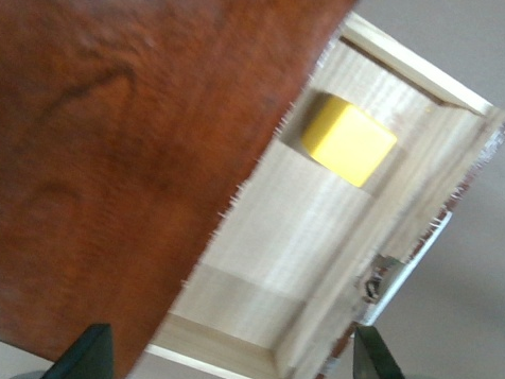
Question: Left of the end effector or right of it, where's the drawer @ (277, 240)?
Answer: right

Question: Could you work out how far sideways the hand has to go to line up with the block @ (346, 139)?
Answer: right: 76 mm

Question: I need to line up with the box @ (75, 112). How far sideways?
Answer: left: 103 mm

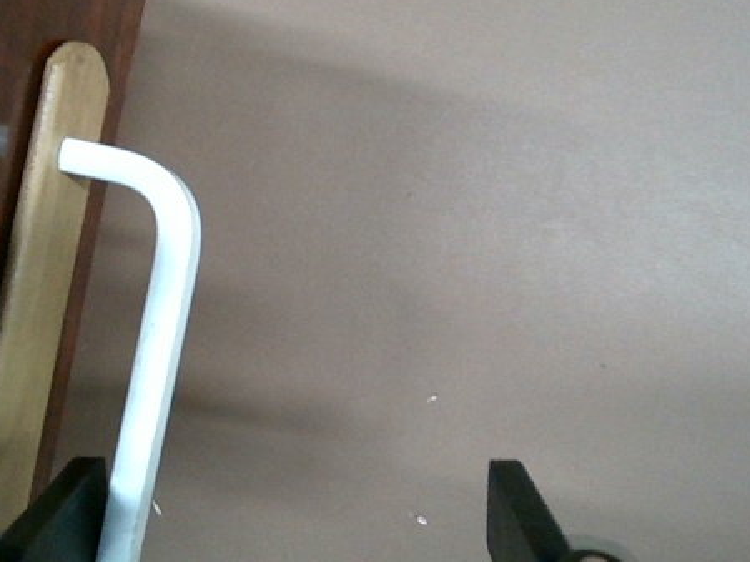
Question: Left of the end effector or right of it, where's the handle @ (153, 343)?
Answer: left

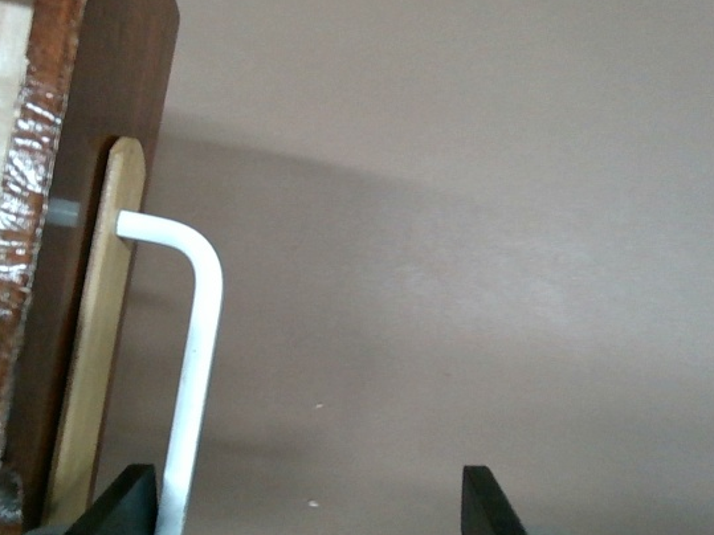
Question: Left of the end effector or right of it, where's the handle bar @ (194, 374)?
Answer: left

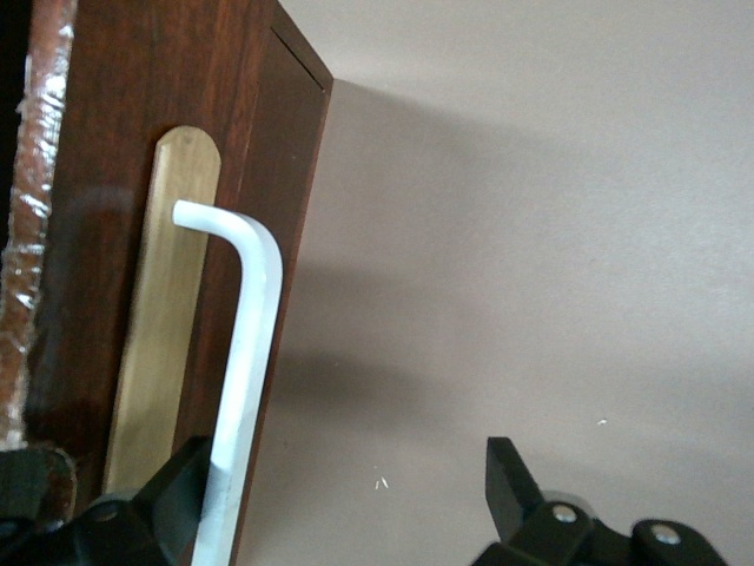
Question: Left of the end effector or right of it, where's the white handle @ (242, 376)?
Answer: left

